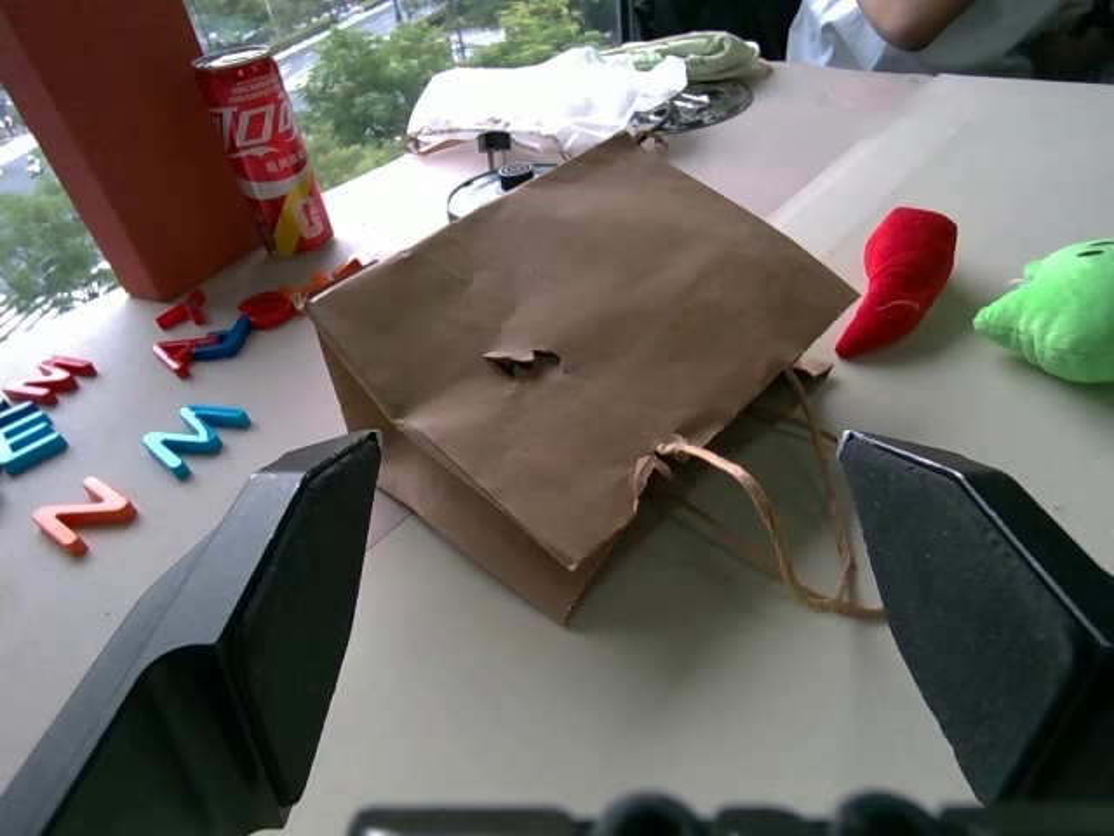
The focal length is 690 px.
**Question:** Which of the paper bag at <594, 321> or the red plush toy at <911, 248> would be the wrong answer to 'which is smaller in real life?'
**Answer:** The paper bag

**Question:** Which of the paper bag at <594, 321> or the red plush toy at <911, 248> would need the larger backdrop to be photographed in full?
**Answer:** The paper bag

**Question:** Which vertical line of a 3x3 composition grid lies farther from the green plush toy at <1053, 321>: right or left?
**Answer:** Left

